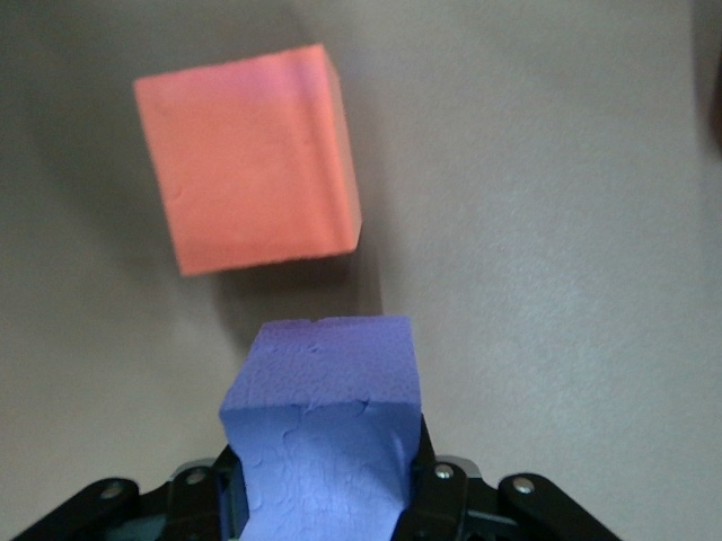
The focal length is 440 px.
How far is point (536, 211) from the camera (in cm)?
18.6
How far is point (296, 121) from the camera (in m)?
0.13
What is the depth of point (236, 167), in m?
0.13
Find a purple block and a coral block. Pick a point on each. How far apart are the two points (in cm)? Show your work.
Purple block: at (323, 393), depth ≈ 11.6 cm
Coral block: at (248, 158), depth ≈ 13.3 cm
Offset across the image ≈ 7.1 cm
Depth offset = 13.3 - 11.6 = 1.7 cm
Straight-line distance = √(offset across the image² + depth offset²) = √(7.1² + 1.7²) = 7.3 cm
